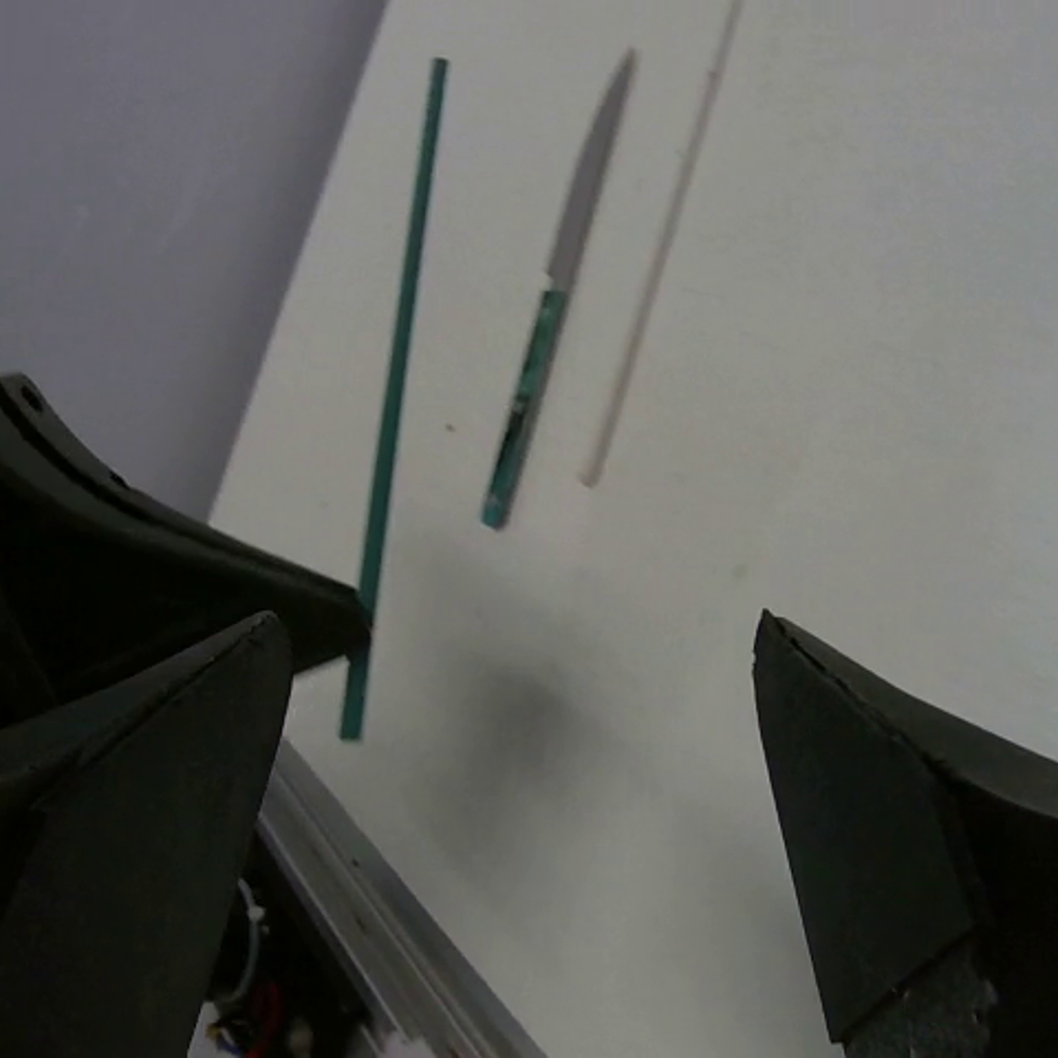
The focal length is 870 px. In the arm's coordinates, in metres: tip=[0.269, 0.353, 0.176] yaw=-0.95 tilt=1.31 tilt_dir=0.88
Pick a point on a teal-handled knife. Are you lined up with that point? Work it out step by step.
Teal-handled knife: pixel (585, 188)
Going straight down, the gripper lands at: (909, 719)
Gap right in the image ~ -0.122 m
Gap up in the image ~ 0.259 m
Image right, in the arm's axes = (cos(yaw), sin(yaw)) = (cos(-0.95), sin(-0.95)) = (0.582, -0.813)
Image up, in the arm's axes = (-sin(yaw), cos(yaw)) = (0.813, 0.582)
Move = gap right * image right + gap up * image up = -0.122 * (0.582, -0.813) + 0.259 * (0.813, 0.582) = (0.140, 0.250) m
Goal = tip + move = (0.269, 0.353) + (0.140, 0.250) = (0.409, 0.603) m
Distance to move = sqrt(0.140**2 + 0.250**2) = 0.287 m
Lined up (within 0.02 m)? 0.287 >= 0.02, so no
